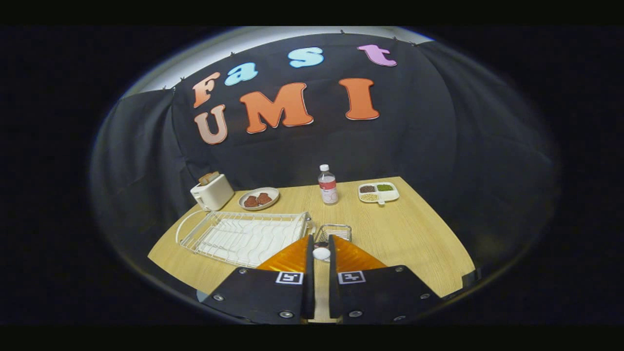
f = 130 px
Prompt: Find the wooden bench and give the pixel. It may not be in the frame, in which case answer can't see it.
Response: column 415, row 229

